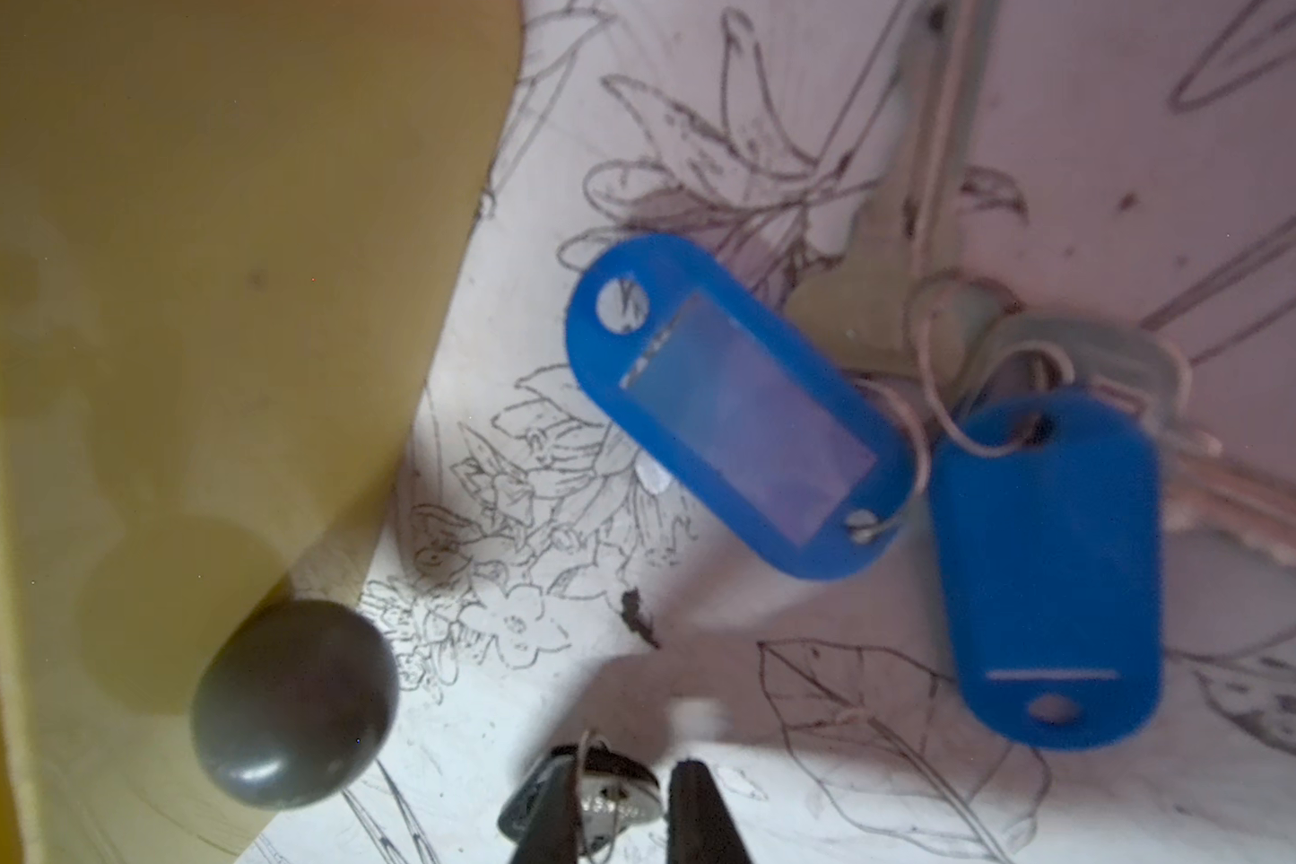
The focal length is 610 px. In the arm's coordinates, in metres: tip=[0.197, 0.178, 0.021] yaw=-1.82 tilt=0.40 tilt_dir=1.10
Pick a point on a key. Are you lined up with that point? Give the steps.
Key: pixel (618, 794)
Where the gripper would land: (665, 725)
Gap right in the picture ≈ -0.008 m
Gap up in the picture ≈ -0.014 m
Picture right, in the arm's axes = (cos(yaw), sin(yaw)) = (cos(-1.82), sin(-1.82)) = (-0.247, -0.969)
Picture up, in the arm's axes = (-sin(yaw), cos(yaw)) = (0.969, -0.247)
Move = gap right × picture right + gap up × picture up = -0.008 × (-0.247, -0.969) + (-0.014) × (0.969, -0.247) = (-0.012, 0.011) m
Target = tip + move = (0.197, 0.178) + (-0.012, 0.011) = (0.185, 0.189) m
Distance to move = √((-0.012)² + 0.011²) = 0.016 m
Lined up (within 0.02 m)? 0.016 < 0.02, so yes
